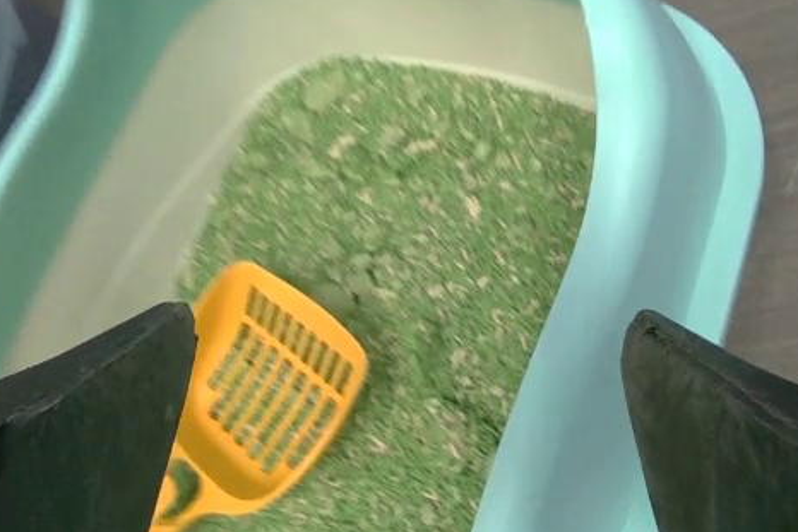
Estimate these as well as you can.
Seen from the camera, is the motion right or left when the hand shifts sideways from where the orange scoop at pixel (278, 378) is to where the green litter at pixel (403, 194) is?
right
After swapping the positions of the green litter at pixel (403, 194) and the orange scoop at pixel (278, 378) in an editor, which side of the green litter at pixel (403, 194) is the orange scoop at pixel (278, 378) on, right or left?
right
